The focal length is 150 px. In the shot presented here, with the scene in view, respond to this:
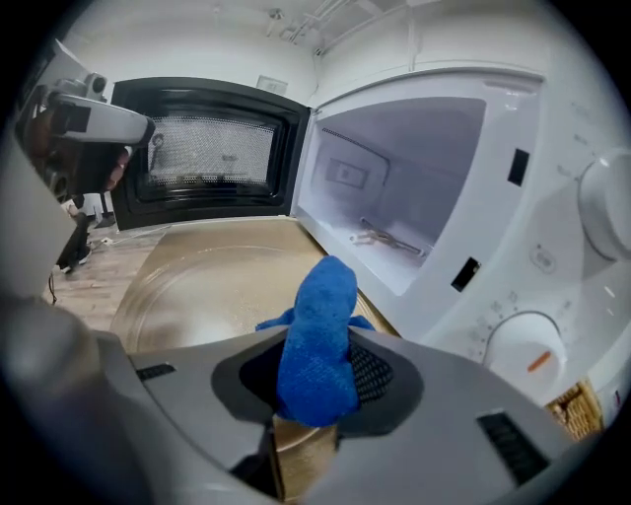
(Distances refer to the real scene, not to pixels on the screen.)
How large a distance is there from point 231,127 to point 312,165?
167 mm

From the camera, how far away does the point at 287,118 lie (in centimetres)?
21.6

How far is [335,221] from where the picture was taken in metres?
0.31

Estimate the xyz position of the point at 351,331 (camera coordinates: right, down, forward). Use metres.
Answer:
(0.021, 0.050, 0.086)

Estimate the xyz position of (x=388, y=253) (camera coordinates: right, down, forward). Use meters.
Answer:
(0.117, 0.002, 0.231)

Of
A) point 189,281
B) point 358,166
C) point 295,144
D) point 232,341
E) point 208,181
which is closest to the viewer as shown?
point 232,341

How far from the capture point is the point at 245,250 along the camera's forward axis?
0.21m

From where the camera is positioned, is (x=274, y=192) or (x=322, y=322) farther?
(x=274, y=192)

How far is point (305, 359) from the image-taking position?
6.8cm

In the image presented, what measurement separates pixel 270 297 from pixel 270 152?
0.26 meters

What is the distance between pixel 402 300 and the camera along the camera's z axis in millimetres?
124

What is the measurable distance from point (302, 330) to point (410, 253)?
26.5 cm

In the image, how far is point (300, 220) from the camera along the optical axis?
312mm

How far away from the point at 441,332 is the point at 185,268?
0.878ft

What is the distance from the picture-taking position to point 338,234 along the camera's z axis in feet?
0.77

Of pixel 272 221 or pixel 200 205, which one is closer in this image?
pixel 200 205

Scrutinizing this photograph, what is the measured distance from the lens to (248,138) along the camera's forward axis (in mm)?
214

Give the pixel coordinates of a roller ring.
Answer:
[389,237]
